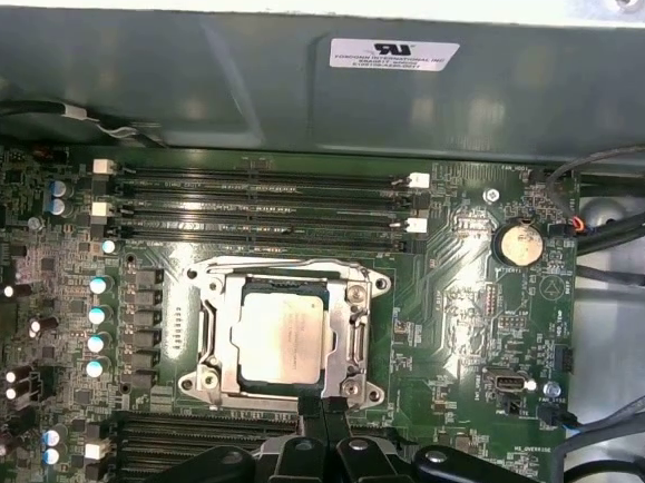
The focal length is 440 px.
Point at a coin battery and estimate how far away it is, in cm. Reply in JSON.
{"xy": [518, 243], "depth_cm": 21.2}
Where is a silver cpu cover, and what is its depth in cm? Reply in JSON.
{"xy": [358, 331], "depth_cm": 21.3}
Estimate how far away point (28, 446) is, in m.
0.224
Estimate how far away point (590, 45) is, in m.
0.098
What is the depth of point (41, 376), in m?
0.219
